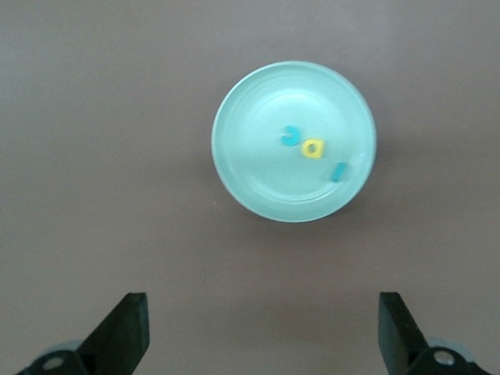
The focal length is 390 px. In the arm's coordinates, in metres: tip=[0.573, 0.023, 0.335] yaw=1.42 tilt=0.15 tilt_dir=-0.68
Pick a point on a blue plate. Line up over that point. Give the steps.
Blue plate: pixel (294, 132)
Spot straight below the gripper: (301, 143)
Gap right in the picture ~ -0.009 m
Gap up in the picture ~ 0.015 m
Picture right, in the arm's axes = (cos(yaw), sin(yaw)) = (cos(1.42), sin(1.42)) = (0.150, 0.989)
Picture up, in the arm's axes = (-sin(yaw), cos(yaw)) = (-0.989, 0.150)
Move = gap right * picture right + gap up * picture up = -0.009 * (0.150, 0.989) + 0.015 * (-0.989, 0.150) = (-0.016, -0.007) m
New position = tip + move = (0.573, 0.023) + (-0.016, -0.007) = (0.557, 0.016) m
Length of the move = sqrt((-0.016)**2 + (-0.007)**2) = 0.017 m
Lined up already (within 0.02 m)? 0.017 < 0.02, so yes
